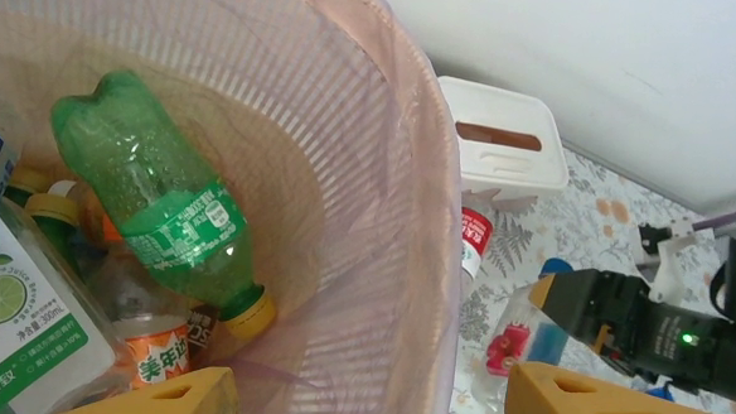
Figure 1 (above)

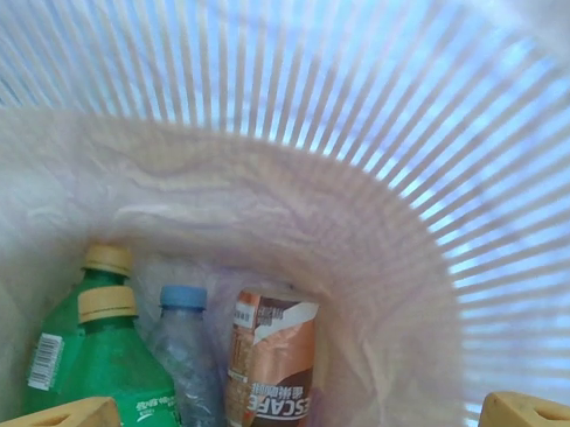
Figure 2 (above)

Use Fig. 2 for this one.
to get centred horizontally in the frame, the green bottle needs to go right.
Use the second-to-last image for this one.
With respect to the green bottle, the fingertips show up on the right side of the frame.
